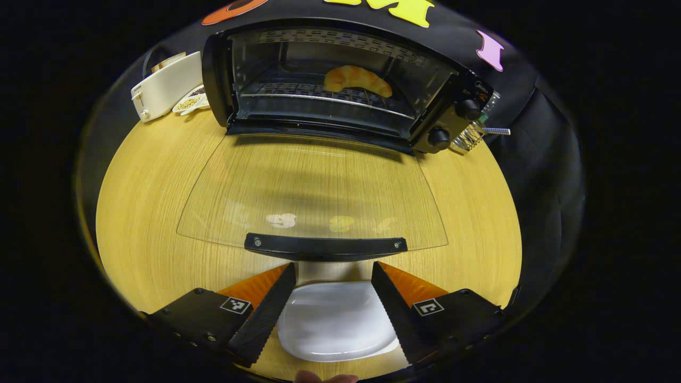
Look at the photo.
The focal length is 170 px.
Question: How much more remote from the camera is the surface at 347,155 than the surface at 233,189?
Answer: 64 mm

Question: Compute the norm of the vector from the surface at 302,240 to the surface at 436,167.
Answer: 275 mm

Question: The surface at 239,97 is further than the surface at 302,240 by how much?
Answer: 34 mm

Question: Compute the depth of the surface at 300,217 in camera coordinates.
Answer: 180 mm

Question: Using depth, how far is the surface at 233,189 from the surface at 424,77?
Answer: 323 mm

Question: What is the true 3D distance from the surface at 239,97 to the surface at 347,155?
Answer: 182 mm

Question: distance camera the surface at 436,167
Answer: 277 mm

